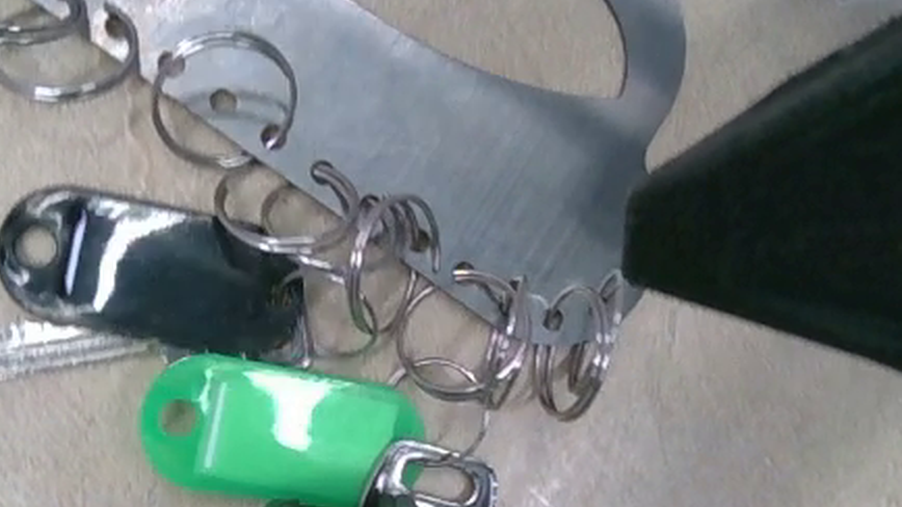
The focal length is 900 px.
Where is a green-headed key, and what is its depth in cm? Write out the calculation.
Position in the image: (279, 431)
Edge pixels: (140, 413), (386, 451)
Apparent span = sqrt((386 - 140)^2 + (451 - 413)^2) = 249 px
Real span: about 4.0 cm
Depth = focal length * real span / apparent span = 900 * 4.0 / 249 = 14.5 cm
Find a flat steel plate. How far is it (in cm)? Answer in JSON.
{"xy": [410, 90], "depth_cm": 15.7}
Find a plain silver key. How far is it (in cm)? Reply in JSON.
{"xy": [443, 493], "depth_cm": 15.7}
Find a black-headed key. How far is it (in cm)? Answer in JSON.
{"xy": [125, 264], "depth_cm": 14.3}
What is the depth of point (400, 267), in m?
0.156
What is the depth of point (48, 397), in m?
0.143
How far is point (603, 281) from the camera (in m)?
0.166
